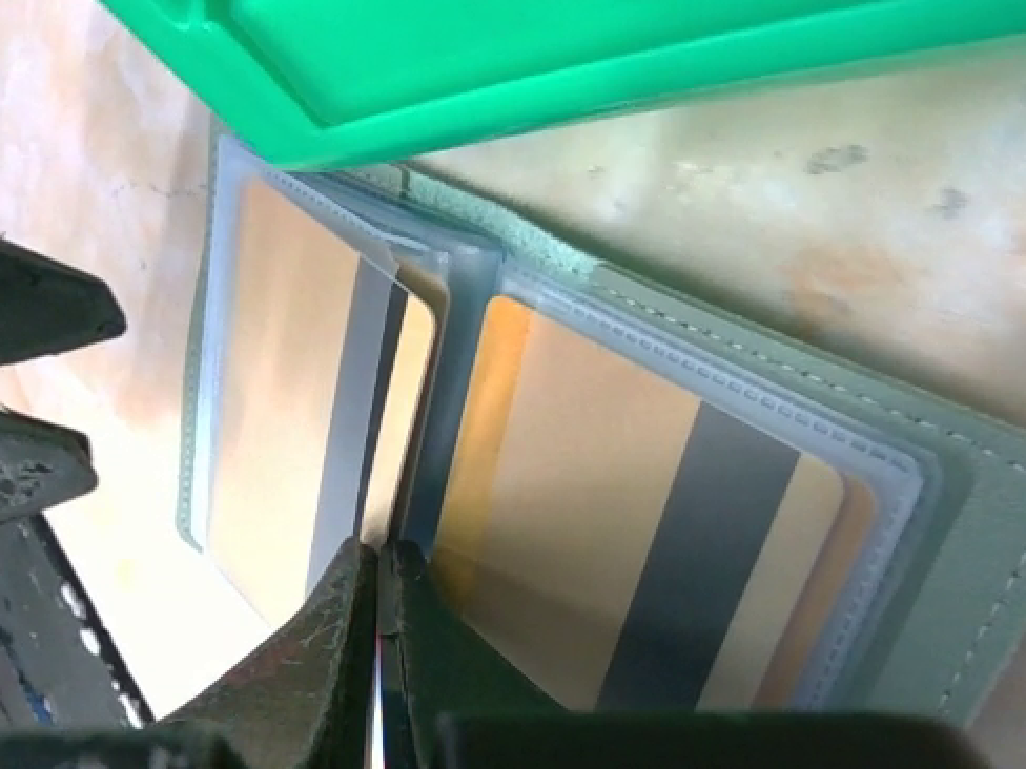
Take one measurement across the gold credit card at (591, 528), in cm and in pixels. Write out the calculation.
True size ≈ 5.2 cm
Endpoints: (455, 458), (789, 631)
Apparent size = √((789 − 455)² + (631 − 458)²) = 376 px
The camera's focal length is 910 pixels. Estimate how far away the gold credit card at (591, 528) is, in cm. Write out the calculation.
Depth = focal length × true size / apparent size = 910 × 5.2 / 376 = 12.6 cm
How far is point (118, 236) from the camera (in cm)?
23.3
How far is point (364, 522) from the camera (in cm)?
14.8
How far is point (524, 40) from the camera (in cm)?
8.7
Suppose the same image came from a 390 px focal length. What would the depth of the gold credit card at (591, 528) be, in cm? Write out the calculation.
Depth = focal length × true size / apparent size = 390 × 5.2 / 376 = 5.4 cm
